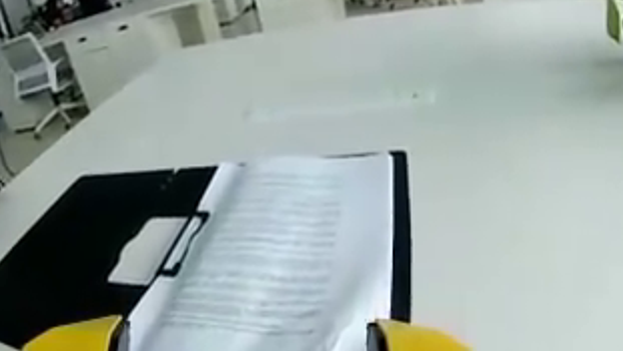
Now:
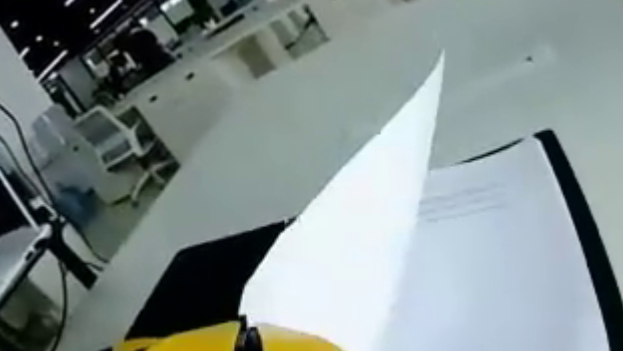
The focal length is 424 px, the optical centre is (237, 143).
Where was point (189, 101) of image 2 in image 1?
[115, 51]
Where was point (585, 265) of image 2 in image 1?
[390, 250]
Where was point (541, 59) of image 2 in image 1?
[427, 99]
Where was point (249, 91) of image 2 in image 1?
[174, 56]
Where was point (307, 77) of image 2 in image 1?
[229, 58]
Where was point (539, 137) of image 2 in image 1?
[393, 154]
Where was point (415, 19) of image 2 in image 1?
[343, 35]
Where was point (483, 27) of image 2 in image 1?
[390, 59]
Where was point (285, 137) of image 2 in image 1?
[193, 104]
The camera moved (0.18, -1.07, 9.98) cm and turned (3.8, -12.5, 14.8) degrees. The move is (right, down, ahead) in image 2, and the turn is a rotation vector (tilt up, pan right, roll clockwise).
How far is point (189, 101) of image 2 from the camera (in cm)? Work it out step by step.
Match in image 1: (115, 51)
Lens distortion: small
With the camera's turn undone = (115, 51) rotated by (-3.8, 12.5, -14.8) degrees = (196, 104)
Parallax in x = 196 − 189 = 7 px, too small to triangulate
Estimated depth ≈ 278.4 cm
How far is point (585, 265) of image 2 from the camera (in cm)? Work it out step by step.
Match in image 1: (390, 250)
Lens distortion: too large to triangulate
Estimated depth ≈ 18.6 cm
